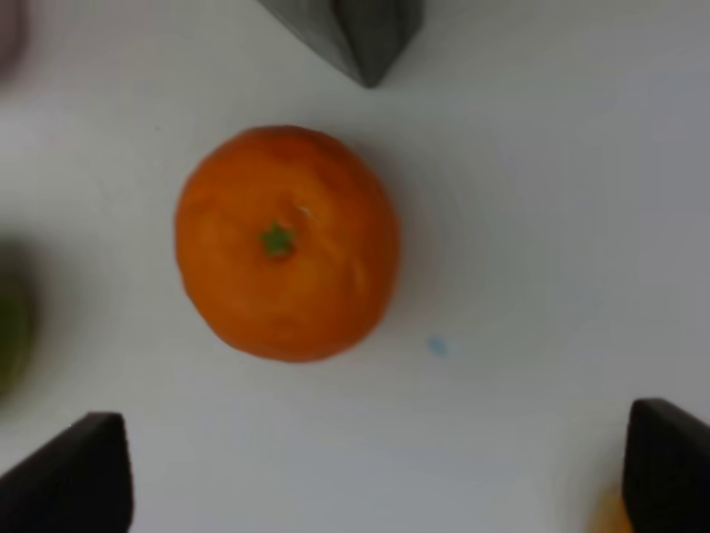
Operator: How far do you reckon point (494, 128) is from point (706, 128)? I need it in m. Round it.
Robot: Approx. 0.07m.
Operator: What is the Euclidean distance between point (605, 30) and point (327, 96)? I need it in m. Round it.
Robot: Approx. 0.10m.
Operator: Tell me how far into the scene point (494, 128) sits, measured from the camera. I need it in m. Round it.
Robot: Approx. 0.24m.
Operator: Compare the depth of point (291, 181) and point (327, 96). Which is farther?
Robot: Point (327, 96).
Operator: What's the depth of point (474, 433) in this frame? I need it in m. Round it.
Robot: Approx. 0.24m.
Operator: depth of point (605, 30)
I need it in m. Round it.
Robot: Approx. 0.24m.
